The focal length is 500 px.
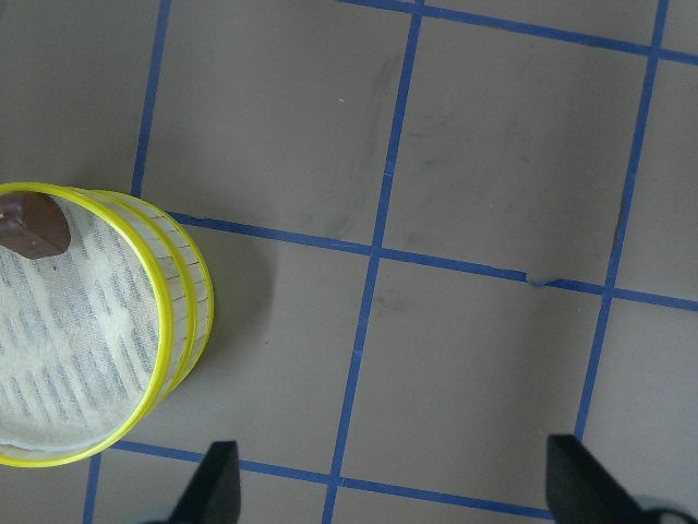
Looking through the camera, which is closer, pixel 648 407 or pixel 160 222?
pixel 160 222

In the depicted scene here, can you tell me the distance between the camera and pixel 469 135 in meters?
0.494

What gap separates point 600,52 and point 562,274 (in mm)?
219

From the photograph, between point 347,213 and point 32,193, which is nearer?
point 32,193

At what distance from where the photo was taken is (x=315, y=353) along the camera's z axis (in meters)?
0.508

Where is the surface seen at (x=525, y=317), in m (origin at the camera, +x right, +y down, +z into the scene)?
(0.170, 0.059, 0.506)

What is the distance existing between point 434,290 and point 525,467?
0.677ft

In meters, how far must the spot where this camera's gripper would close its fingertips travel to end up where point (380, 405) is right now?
0.364

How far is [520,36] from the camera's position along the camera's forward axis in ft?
1.600

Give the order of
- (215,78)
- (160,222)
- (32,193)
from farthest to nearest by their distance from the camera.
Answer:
(215,78) → (160,222) → (32,193)

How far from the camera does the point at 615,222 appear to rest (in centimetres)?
50.1

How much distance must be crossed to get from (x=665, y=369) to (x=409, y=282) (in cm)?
27.7

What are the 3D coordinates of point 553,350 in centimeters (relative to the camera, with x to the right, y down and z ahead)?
(20.0, 9.3, 50.9)

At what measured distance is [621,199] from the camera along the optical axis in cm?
49.9

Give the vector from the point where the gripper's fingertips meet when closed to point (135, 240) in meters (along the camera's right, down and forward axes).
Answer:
(-0.176, -0.074, 0.220)

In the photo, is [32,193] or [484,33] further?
[484,33]

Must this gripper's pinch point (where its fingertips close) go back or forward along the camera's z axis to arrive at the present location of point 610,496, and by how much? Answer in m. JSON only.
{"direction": "back", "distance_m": 0.048}

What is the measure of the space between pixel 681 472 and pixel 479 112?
424 mm

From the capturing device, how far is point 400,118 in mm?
493

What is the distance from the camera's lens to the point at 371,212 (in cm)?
49.9

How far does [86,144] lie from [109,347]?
0.209 meters

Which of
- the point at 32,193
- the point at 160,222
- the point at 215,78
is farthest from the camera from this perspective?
the point at 215,78

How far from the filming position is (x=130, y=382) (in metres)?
0.420

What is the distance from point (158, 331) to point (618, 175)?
0.454 metres

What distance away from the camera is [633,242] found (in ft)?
1.647

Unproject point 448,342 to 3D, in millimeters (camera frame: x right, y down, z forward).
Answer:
(94, 84, 508)

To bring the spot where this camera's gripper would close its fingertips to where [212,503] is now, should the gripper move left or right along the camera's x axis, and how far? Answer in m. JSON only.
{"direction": "left", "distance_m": 0.044}
